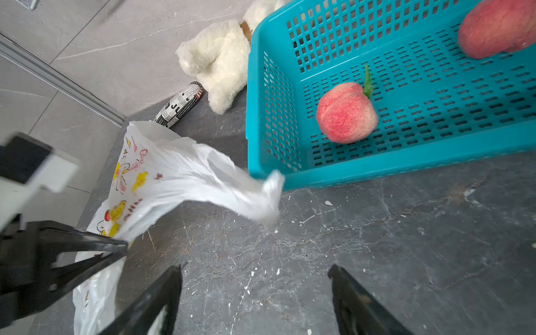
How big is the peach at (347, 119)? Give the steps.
True size ≈ 6.4 cm
Edges: (332, 88), (357, 140)
Size in pixels = √((357 − 332)² + (140 − 88)²) = 58 px
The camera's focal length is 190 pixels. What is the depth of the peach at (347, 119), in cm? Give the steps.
Depth = focal length × true size / size in pixels = 190 × 6.4 / 58 = 21.0 cm
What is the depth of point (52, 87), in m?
0.597
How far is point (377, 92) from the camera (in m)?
0.262
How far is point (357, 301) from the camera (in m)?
0.070
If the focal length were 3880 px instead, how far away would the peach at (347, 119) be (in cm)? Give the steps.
Depth = focal length × true size / size in pixels = 3880 × 6.4 / 58 = 428.1 cm
